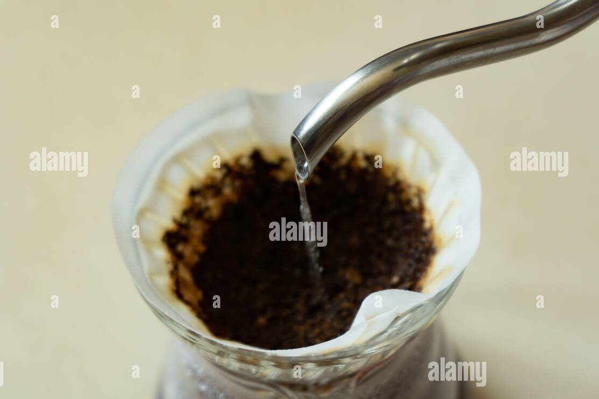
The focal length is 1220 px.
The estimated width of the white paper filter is 103 millimeters.
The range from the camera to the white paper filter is 394 millimeters.
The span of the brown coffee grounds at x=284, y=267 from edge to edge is 82 millimeters.
